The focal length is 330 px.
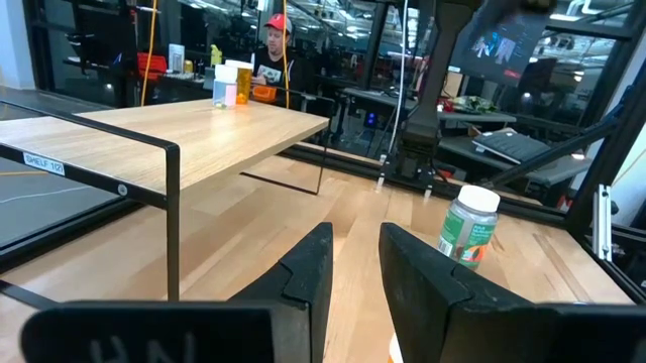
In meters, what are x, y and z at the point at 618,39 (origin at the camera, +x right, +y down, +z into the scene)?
(2.216, -1.097, 2.453)

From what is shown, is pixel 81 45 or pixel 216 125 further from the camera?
pixel 81 45

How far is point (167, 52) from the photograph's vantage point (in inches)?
88.44

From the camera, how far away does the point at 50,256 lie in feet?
1.199

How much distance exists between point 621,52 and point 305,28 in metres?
2.474

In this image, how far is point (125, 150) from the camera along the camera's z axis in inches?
11.23

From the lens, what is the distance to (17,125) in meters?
0.297

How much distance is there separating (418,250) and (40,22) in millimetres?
3950

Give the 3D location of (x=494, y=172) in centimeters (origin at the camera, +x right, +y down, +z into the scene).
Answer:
(49.3, -3.4, 95.3)

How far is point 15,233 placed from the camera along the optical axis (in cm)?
37.1

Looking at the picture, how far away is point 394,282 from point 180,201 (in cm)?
19.6

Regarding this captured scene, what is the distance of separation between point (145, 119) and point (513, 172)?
0.801 m

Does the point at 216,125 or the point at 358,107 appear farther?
the point at 358,107

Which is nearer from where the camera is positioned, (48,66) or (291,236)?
(291,236)

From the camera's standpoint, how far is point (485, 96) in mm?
1500

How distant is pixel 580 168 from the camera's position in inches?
35.01

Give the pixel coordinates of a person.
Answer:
(271, 45)

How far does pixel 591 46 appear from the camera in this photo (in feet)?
8.181
